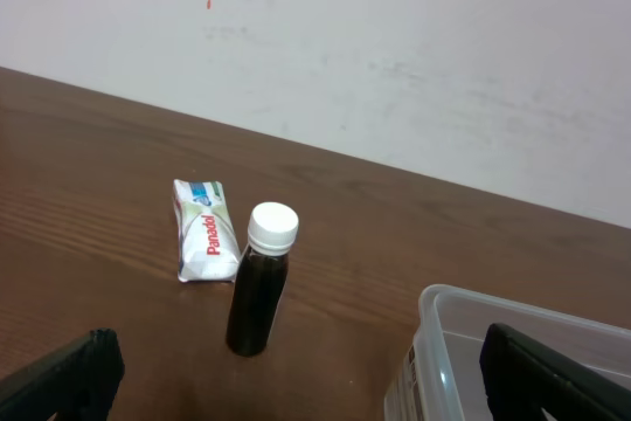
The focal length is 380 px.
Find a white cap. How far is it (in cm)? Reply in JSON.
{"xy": [272, 226], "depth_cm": 22.2}
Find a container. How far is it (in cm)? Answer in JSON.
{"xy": [436, 392], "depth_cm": 16.0}
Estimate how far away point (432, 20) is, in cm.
49.1
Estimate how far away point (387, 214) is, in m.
0.48
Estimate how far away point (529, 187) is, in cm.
59.5
